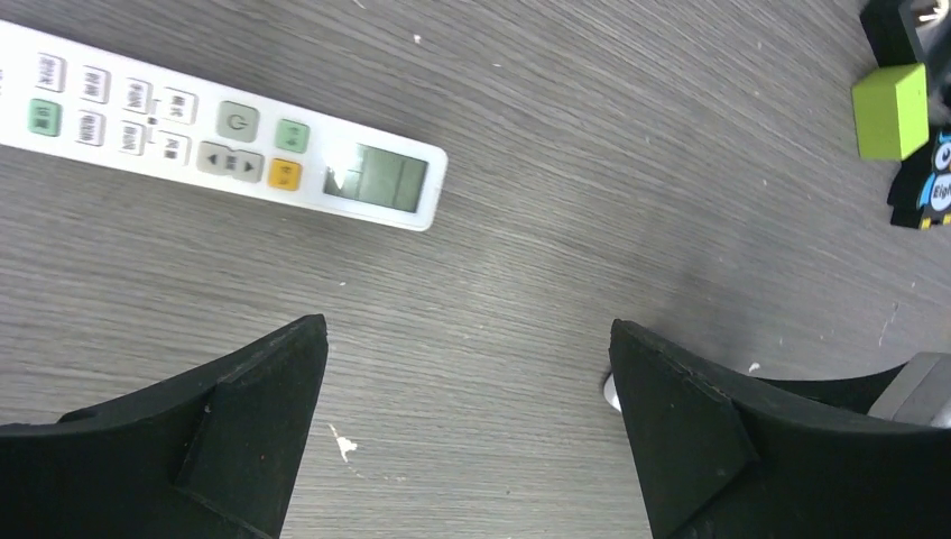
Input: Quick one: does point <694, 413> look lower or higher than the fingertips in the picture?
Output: lower
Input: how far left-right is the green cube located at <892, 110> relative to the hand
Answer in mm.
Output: 252 mm to the right
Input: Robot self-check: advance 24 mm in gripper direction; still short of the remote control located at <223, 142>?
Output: yes
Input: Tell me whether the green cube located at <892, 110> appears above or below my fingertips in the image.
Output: above
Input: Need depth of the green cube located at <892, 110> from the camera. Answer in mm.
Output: 286 mm
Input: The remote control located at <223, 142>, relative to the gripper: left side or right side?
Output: left
